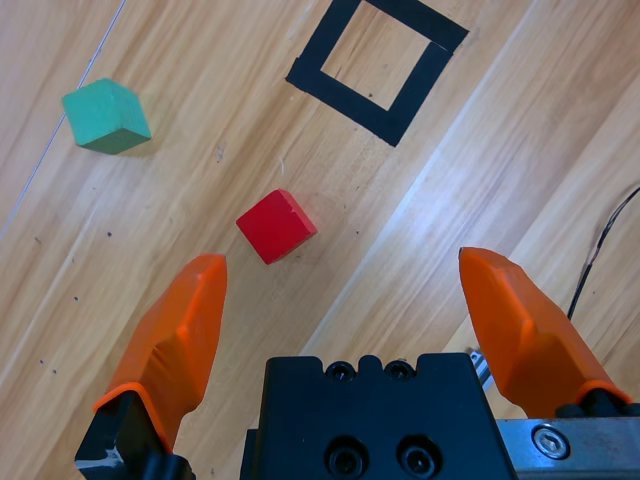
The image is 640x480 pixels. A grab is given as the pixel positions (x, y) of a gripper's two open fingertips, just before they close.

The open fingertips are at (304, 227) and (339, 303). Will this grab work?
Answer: No

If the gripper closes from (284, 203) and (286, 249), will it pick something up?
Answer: No

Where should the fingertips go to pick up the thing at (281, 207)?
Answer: [[250, 250], [313, 202]]

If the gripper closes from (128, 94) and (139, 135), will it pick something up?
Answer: No

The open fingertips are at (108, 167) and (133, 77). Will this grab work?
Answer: Yes

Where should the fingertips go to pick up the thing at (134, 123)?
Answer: [[105, 72], [130, 172]]

